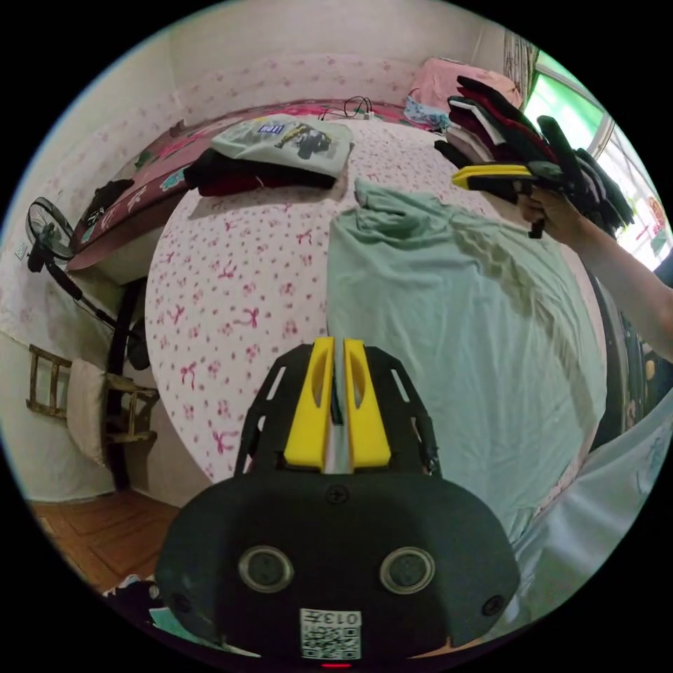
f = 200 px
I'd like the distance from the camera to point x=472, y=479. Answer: About 0.184m
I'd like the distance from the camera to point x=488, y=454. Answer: About 0.193m
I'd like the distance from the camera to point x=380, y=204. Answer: About 0.270m
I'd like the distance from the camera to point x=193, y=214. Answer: About 0.300m
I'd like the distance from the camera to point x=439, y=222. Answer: About 0.304m
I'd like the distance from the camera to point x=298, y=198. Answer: About 0.313m
